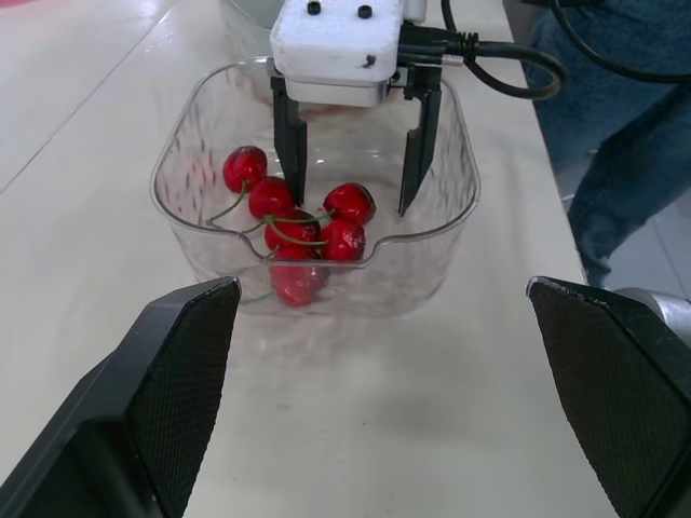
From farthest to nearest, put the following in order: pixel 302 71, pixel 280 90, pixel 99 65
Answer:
pixel 99 65
pixel 280 90
pixel 302 71

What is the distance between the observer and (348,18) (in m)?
0.153

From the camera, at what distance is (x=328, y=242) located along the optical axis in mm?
243

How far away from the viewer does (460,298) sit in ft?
0.787

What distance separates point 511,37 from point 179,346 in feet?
1.766

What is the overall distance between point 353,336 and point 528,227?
139mm

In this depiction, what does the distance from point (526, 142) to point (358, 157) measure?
137mm

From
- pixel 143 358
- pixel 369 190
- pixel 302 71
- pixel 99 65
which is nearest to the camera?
pixel 143 358

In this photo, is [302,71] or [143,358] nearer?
[143,358]

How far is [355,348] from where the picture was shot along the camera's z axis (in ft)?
0.724

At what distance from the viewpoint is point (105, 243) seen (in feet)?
0.869

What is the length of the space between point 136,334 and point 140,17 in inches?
21.68

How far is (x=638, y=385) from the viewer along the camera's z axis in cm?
6.4

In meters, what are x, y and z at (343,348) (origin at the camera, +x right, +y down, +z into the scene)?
(-0.002, 0.046, 0.221)

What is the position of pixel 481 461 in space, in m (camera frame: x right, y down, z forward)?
(0.058, 0.088, 0.183)

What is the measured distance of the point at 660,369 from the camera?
61 mm

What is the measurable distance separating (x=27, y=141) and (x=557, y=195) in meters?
0.413

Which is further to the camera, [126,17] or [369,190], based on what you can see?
[126,17]

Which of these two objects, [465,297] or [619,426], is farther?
[465,297]

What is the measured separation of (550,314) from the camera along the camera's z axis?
93 millimetres

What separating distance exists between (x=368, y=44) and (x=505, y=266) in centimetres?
16.0

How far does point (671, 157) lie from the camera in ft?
2.022

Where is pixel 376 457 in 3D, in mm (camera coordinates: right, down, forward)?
(12, 87, 186)
